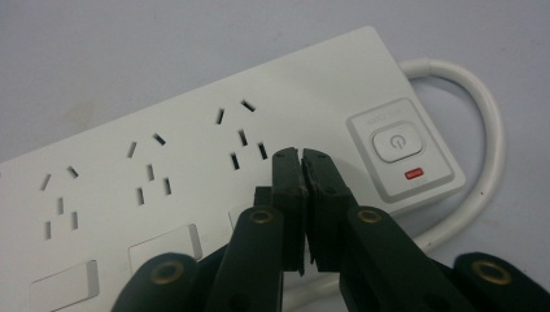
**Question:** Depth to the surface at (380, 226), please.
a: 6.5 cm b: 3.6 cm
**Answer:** a

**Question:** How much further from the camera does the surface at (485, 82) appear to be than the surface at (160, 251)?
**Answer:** 3.0 cm.

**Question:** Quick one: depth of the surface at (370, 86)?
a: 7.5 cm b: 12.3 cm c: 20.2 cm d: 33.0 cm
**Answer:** b

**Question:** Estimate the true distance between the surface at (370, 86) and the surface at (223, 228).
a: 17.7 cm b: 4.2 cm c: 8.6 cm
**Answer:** c

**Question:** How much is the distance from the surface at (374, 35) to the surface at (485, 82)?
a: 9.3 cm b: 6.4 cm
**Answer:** b

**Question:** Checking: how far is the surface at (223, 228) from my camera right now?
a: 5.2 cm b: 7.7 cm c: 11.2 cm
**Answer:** c

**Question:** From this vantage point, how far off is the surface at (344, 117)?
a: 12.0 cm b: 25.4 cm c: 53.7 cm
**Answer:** a

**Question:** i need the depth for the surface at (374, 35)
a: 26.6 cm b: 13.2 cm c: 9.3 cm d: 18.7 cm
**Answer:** b

